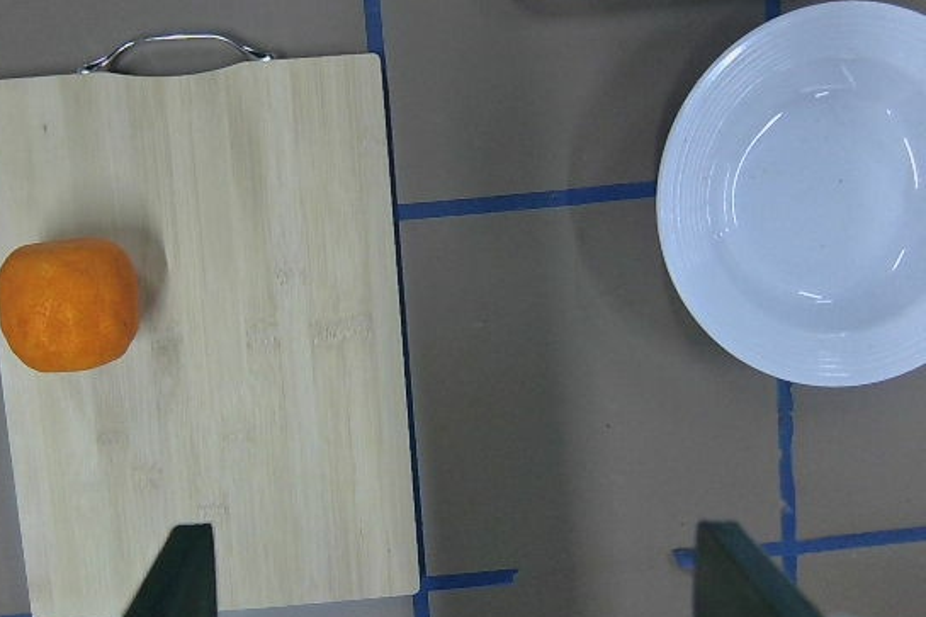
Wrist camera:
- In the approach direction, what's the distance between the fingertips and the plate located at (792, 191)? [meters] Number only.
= 0.334
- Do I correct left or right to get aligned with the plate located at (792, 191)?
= right
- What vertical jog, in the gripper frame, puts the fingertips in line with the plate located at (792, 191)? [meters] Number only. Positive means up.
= 0.063
